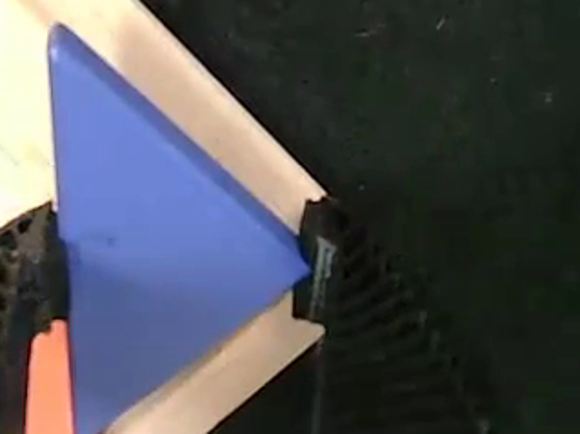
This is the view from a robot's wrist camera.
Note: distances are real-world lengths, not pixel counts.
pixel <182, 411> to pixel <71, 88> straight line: 0.064 m
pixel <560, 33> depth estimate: 0.145 m
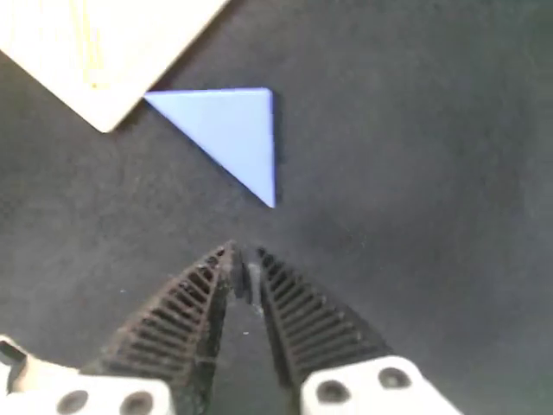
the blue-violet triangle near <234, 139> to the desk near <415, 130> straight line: 0.080 m
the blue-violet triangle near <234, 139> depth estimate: 0.157 m
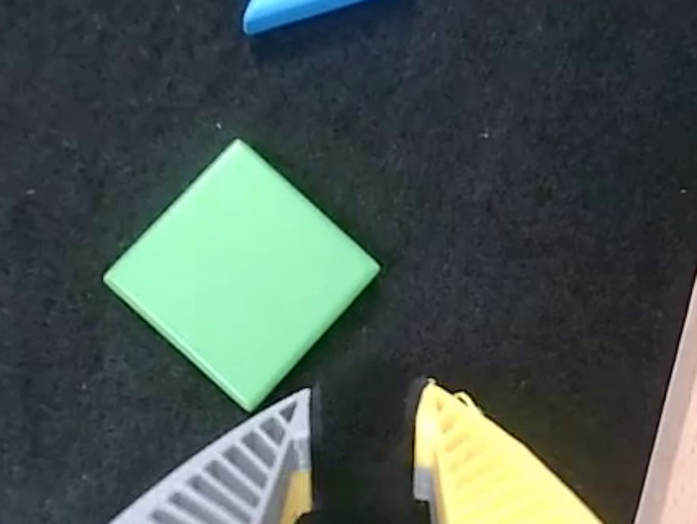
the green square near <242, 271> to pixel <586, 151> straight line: 0.073 m
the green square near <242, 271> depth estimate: 0.131 m
